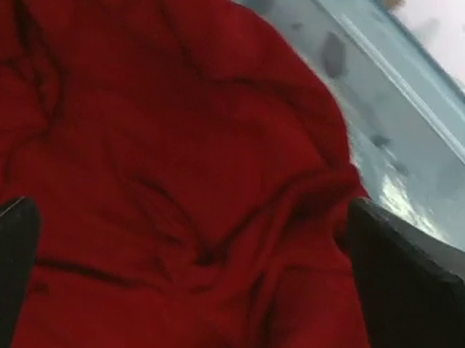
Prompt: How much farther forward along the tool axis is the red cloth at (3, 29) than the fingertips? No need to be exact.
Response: Around 8 cm.

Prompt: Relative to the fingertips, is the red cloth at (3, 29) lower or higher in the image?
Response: Higher.

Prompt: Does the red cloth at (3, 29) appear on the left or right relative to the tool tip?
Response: Left.

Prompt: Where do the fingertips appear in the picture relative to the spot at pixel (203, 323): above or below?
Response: Above.

